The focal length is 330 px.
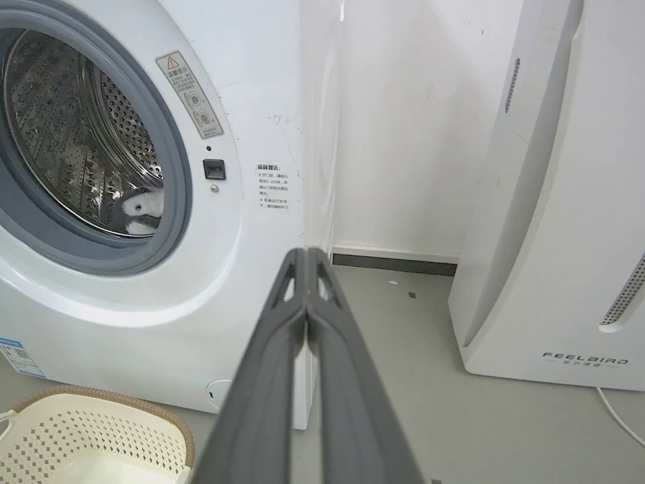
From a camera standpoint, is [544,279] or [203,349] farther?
[544,279]

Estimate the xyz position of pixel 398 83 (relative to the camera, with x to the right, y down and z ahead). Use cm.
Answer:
(16.8, -35.5, 74.4)

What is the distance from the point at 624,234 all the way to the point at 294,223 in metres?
0.46

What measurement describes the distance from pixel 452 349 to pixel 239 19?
73.3 cm

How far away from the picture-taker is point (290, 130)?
0.962ft

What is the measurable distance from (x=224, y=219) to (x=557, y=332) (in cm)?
57.8

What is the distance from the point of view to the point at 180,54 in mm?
287

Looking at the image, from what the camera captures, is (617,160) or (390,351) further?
(390,351)

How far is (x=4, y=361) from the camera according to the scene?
67.5 cm

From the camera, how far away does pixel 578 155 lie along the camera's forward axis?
422 mm

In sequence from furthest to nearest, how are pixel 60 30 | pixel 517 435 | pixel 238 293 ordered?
pixel 517 435 → pixel 238 293 → pixel 60 30

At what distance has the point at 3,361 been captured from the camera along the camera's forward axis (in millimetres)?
678

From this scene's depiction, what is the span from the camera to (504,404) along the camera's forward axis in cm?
63.9

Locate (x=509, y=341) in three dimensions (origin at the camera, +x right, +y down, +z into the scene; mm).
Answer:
(333, 177, 607)

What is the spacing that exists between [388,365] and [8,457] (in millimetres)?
657

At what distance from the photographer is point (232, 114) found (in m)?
0.29

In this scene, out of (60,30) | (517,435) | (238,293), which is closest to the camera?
(60,30)

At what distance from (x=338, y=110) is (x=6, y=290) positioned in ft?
2.35

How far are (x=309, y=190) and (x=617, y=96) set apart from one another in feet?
1.22

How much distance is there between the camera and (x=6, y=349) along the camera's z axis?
57.8 cm

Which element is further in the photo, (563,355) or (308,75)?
(563,355)

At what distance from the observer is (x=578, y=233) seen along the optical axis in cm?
47.1

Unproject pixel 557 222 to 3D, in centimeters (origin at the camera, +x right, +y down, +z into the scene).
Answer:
(32.2, -2.7, 46.7)
